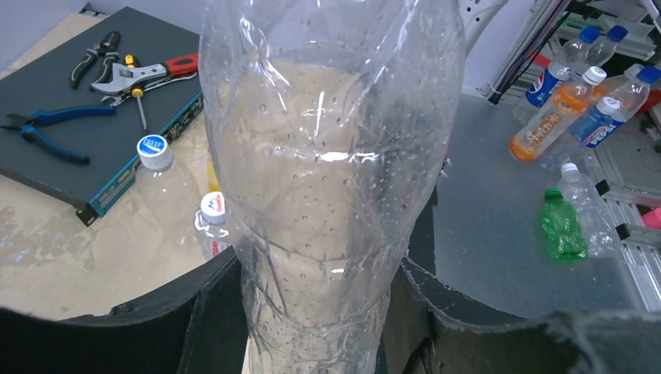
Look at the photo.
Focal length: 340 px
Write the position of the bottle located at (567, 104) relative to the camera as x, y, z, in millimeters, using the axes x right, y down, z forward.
(435, -156, 621)
